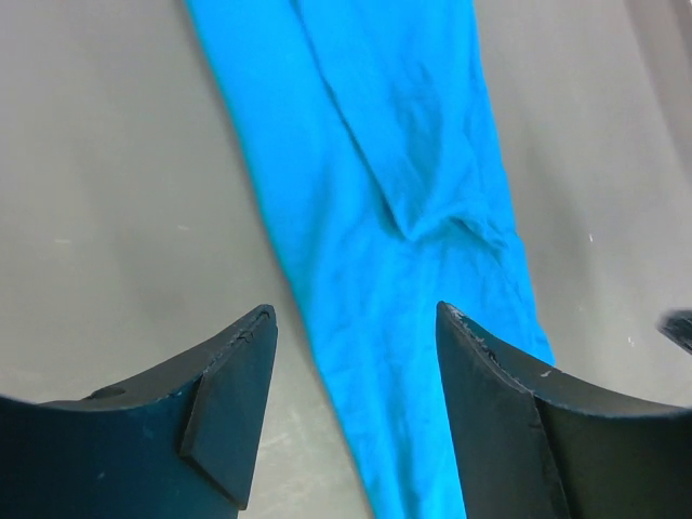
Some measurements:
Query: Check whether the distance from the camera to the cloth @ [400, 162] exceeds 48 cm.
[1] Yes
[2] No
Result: 2
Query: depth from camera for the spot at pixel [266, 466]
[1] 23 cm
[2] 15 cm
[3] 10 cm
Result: 1
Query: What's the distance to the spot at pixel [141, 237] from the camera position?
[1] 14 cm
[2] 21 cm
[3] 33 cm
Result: 2
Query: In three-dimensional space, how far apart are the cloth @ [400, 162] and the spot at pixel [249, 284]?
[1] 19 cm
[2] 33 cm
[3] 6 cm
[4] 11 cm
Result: 4
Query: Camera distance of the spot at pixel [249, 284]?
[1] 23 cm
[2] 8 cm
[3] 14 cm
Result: 1
